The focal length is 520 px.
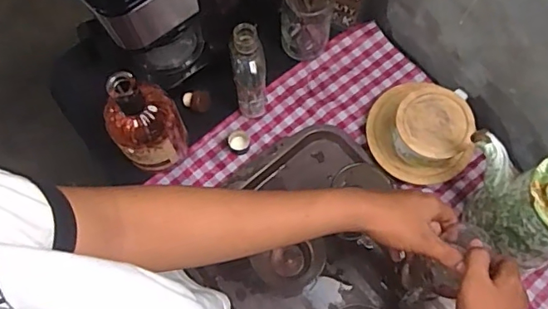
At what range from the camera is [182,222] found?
0.441 metres

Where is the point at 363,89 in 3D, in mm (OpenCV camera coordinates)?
(142, -103, 831)

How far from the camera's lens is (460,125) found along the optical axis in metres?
0.699

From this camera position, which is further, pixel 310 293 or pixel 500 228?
pixel 310 293

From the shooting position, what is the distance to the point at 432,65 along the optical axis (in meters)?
0.839

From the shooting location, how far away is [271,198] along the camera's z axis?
48.5 cm

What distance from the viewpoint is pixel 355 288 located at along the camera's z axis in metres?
0.737

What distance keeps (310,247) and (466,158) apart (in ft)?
0.868

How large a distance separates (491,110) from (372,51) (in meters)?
0.208

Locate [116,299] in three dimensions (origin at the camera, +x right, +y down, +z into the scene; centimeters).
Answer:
(-10.0, 9.2, 33.3)

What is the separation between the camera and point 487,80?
0.738 metres

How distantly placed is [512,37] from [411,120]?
159 mm

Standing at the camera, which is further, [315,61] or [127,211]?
[315,61]

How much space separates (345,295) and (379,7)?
44.0cm

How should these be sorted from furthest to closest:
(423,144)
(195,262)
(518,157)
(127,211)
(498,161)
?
1. (518,157)
2. (423,144)
3. (498,161)
4. (195,262)
5. (127,211)

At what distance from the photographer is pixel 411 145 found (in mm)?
693

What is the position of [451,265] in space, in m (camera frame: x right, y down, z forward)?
(0.179, 0.112, 0.529)

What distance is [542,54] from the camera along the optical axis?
0.631 meters

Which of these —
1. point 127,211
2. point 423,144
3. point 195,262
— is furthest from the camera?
point 423,144

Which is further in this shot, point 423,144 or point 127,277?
point 423,144

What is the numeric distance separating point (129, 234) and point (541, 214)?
43.5 cm

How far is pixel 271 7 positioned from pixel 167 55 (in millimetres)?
214

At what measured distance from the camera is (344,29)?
85.4cm
